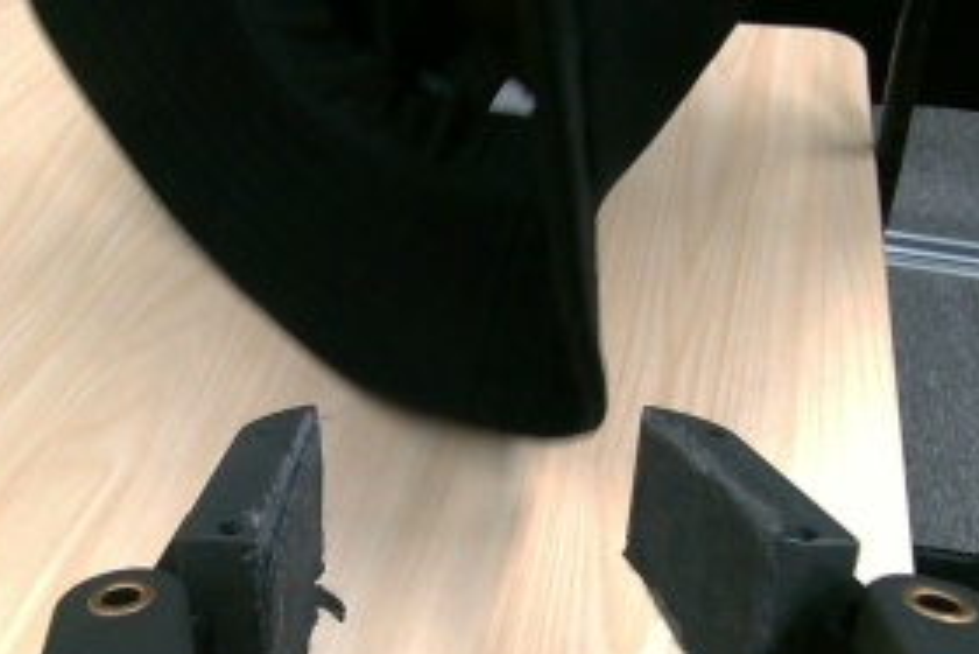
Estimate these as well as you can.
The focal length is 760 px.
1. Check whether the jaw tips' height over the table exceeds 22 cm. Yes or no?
no
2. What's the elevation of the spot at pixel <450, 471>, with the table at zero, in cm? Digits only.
0.0
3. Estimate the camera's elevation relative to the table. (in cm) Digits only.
18.6
